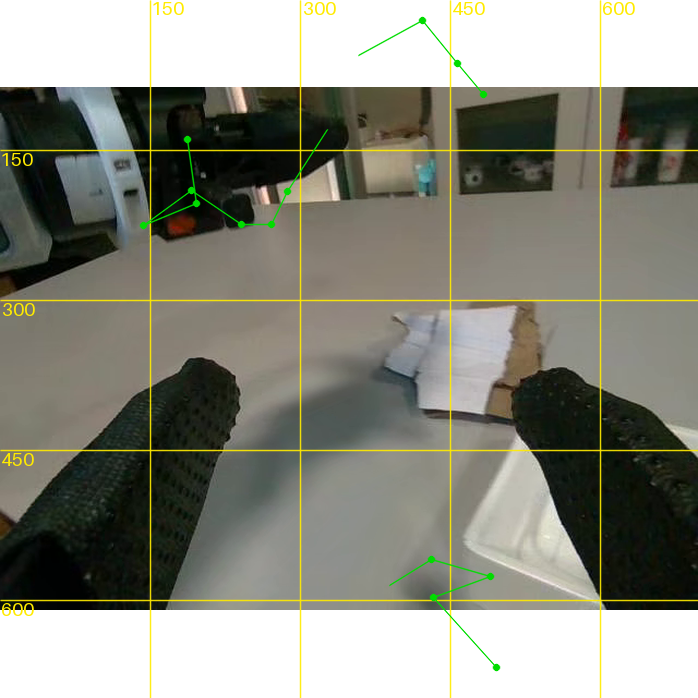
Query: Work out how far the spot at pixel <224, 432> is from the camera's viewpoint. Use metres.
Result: 0.094 m.
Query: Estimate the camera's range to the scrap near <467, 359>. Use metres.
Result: 0.298 m.
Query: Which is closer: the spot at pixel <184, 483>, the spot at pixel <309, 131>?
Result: The spot at pixel <184, 483>.
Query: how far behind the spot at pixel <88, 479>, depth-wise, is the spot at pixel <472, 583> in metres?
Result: 0.108 m.
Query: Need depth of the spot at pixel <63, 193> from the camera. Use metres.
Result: 0.161 m.
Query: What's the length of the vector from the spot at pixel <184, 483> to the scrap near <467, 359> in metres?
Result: 0.249 m.
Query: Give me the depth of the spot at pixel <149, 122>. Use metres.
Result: 0.169 m.
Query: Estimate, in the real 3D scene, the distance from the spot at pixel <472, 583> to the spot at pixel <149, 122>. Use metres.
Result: 0.217 m.
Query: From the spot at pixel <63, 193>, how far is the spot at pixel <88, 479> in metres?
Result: 0.143 m.
